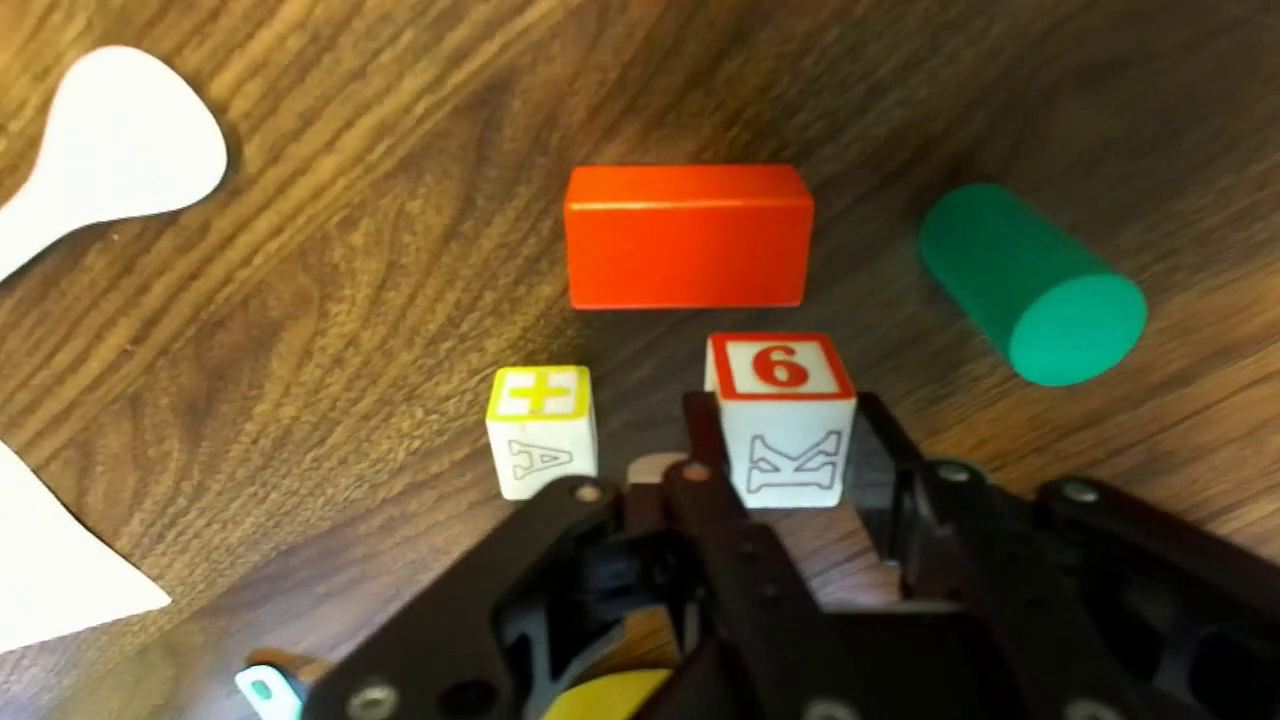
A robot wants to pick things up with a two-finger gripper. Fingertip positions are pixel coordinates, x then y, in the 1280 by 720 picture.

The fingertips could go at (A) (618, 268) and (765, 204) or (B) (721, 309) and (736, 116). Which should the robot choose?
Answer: B

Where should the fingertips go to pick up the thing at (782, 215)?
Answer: [[531, 157], [816, 275]]

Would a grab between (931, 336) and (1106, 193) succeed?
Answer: Yes

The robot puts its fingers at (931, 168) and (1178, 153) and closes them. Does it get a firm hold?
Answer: No

